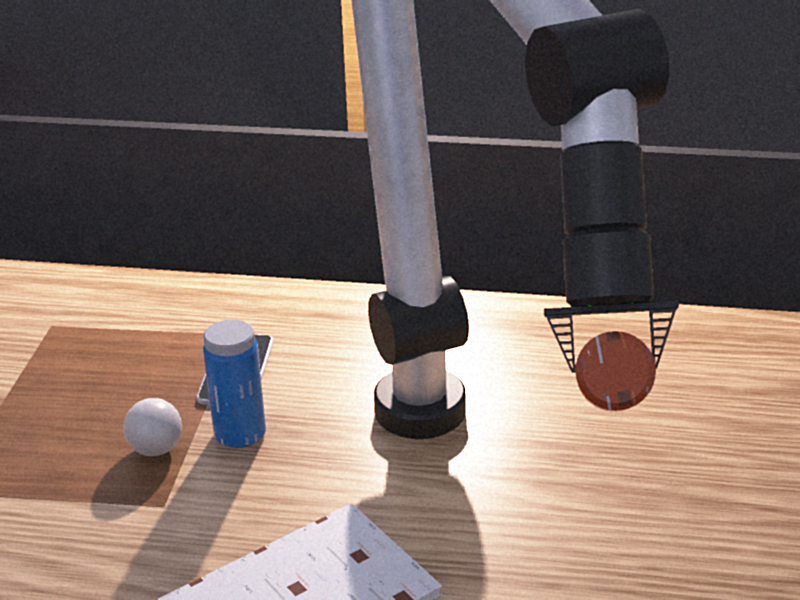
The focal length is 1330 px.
Could you check which is nearer to the camera, the ball @ (x=152, y=427) or the spot at (x=698, y=9)?
ball @ (x=152, y=427)
Could you check which is nearer to the camera, the spot at (x=226, y=569) or the spot at (x=436, y=196)?
spot at (x=226, y=569)
The jar @ (x=234, y=383) — depth, in centimeters? Digits only.
150
Where along the depth axis is the spot at (x=392, y=401), counting from the camera, in centimeters? Digits only.
157
Depth of the spot at (x=214, y=405) from the viewer, in centimeters? Digits only.
153
